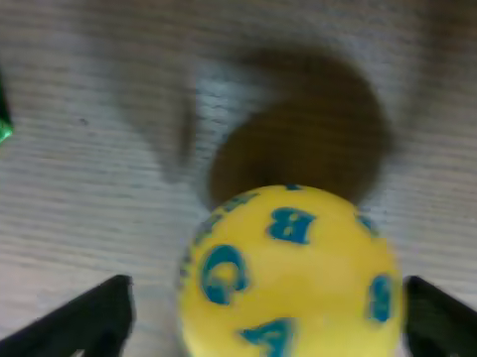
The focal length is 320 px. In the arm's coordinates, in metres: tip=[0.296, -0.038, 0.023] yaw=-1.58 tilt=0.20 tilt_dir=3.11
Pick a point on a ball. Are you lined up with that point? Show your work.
Ball: pixel (288, 268)
Spot straight below the gripper: (260, 208)
Offset right in the image ≈ 0.007 m
Offset up in the image ≈ 0.025 m (as if seen from straight overhead; perspective puts the point's pixel below the landing spot)
Image right, in the arm's axes = (cos(yaw), sin(yaw)) = (cos(-1.58), sin(-1.58)) = (-0.009, -1.000)
Image up, in the arm's axes = (-sin(yaw), cos(yaw)) = (1.000, -0.009)
Move = offset right × image right + offset up × image up = 0.007 × (-0.009, -1.000) + 0.025 × (1.000, -0.009) = (0.025, -0.007) m
Goal = tip + move = (0.296, -0.038) + (0.025, -0.007) = (0.321, -0.045) m
Length of the move = √(0.025² + (-0.007)²) = 0.026 m
Lined up (within 0.02 m)? 0.026 ≥ 0.02, so no
